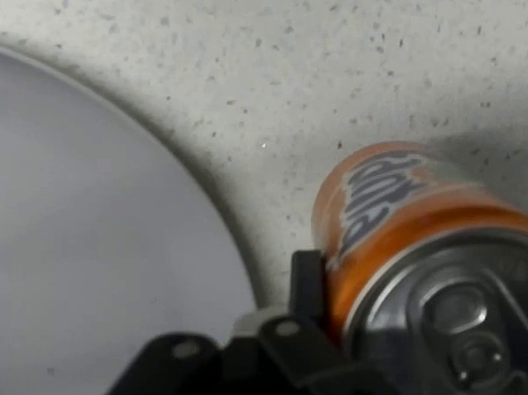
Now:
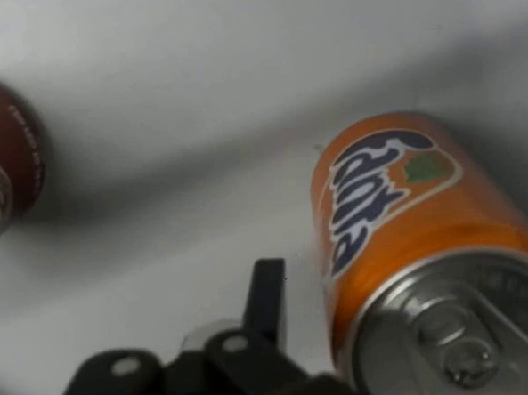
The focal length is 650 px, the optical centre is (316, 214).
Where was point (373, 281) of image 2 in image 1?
moved
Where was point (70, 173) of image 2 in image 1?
out of view
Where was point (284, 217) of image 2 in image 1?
out of view
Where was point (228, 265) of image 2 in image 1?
out of view
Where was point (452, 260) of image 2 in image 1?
moved
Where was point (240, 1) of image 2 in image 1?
out of view
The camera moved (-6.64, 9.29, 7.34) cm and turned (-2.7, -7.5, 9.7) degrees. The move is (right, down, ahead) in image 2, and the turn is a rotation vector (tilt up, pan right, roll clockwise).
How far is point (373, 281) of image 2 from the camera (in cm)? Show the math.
In image 1: it moved, so can't triangulate
Estimated depth ≈ 13.4 cm
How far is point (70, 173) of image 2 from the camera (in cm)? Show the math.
In image 1: out of view, so can't triangulate
Estimated depth ≈ 22.7 cm
